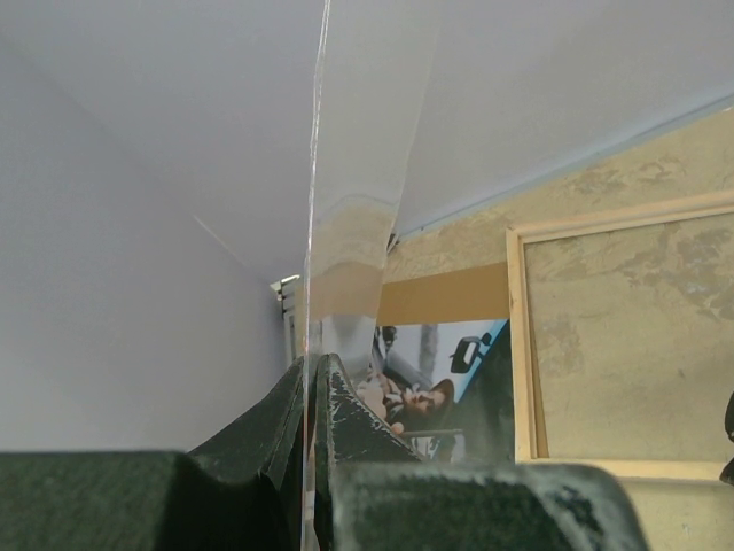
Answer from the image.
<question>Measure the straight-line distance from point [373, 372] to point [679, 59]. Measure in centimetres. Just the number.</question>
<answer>58.3</answer>
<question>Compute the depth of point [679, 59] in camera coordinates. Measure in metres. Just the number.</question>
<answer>0.661</answer>
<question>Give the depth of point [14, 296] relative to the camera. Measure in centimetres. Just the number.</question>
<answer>43.1</answer>
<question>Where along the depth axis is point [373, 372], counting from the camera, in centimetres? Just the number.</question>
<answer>70.4</answer>
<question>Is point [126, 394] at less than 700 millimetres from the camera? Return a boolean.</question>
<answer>True</answer>
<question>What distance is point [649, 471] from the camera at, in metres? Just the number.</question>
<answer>0.511</answer>
